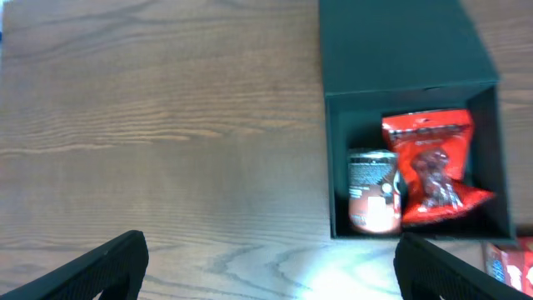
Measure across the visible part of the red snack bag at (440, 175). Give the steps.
Physical size: about 14.5 cm
Endpoints: (427, 112), (449, 218)
Size in pixels = sqrt((449 - 427)^2 + (218 - 112)^2) = 108 px
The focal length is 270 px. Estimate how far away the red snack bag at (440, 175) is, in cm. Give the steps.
Distance from the camera = focal length * physical size / size in pixels = 270 * 14.5 / 108 = 36.2 cm
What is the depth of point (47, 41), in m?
0.564
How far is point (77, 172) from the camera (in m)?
0.520
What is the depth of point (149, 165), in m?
0.487
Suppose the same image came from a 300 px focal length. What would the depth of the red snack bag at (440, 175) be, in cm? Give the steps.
Distance from the camera = focal length * physical size / size in pixels = 300 * 14.5 / 108 = 40.3 cm
